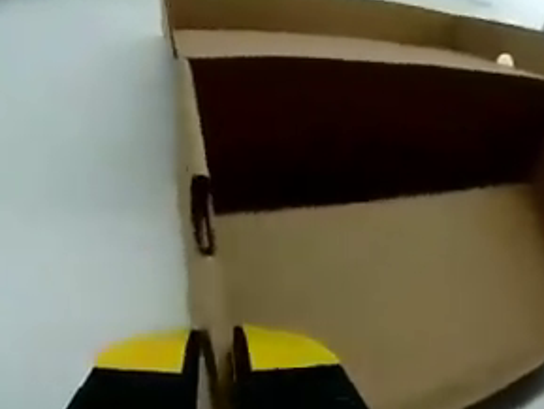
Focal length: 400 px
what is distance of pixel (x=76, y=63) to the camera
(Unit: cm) 26.7cm.
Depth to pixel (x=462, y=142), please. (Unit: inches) 9.8in.
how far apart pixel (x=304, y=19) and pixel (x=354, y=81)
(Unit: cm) 15.2cm.
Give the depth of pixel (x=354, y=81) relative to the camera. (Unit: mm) 192mm.
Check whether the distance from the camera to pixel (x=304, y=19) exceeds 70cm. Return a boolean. False
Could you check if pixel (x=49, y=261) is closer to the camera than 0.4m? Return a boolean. True
